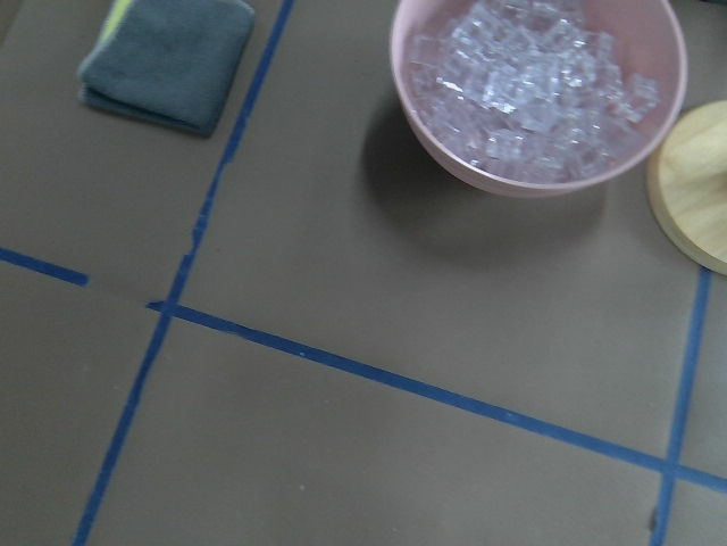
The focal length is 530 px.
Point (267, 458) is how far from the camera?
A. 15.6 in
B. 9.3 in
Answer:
A
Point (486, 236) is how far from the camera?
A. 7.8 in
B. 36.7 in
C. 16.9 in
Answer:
C
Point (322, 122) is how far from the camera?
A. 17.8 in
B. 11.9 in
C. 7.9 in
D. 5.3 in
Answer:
A
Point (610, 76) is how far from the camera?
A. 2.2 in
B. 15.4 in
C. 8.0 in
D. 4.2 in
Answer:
B
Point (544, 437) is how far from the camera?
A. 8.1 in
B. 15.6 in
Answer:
B
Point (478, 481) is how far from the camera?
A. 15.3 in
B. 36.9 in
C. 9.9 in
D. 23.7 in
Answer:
A
